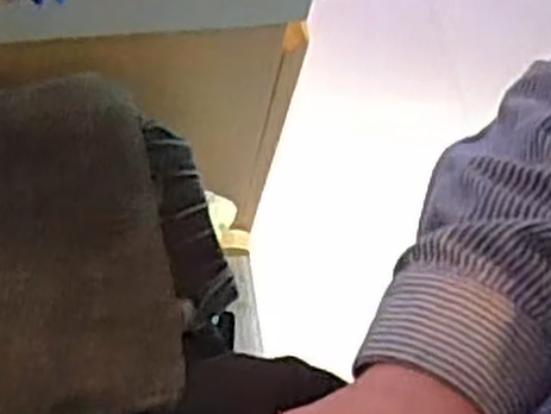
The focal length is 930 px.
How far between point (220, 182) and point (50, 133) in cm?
25.3

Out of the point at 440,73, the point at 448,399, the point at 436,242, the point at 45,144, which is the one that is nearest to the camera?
the point at 448,399

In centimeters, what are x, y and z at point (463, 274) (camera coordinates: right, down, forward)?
(6.0, 2.1, 32.6)

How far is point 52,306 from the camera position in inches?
19.31

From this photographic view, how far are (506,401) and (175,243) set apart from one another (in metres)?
0.25

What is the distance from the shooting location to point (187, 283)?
1.720 feet

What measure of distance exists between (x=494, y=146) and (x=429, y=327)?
0.08 m

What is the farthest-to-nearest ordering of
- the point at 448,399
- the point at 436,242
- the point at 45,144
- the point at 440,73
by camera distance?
the point at 440,73 > the point at 45,144 > the point at 436,242 > the point at 448,399

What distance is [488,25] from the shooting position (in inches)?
54.43

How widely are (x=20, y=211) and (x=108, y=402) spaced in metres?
0.11

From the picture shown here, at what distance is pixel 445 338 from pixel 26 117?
277mm

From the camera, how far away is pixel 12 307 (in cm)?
49.0

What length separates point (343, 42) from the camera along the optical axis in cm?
137.3

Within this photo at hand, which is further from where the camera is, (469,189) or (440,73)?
(440,73)

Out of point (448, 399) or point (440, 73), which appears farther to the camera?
point (440, 73)

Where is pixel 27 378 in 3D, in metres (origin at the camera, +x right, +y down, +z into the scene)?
(-0.126, 0.088, 0.478)

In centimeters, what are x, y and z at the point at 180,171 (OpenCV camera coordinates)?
(-5.6, -2.0, 54.9)

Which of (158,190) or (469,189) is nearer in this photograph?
(469,189)

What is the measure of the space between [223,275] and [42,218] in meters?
0.10

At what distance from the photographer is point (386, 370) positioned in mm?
307

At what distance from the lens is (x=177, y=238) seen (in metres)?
0.53

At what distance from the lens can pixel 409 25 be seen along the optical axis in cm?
137.1

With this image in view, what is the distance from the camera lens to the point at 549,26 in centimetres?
139.3
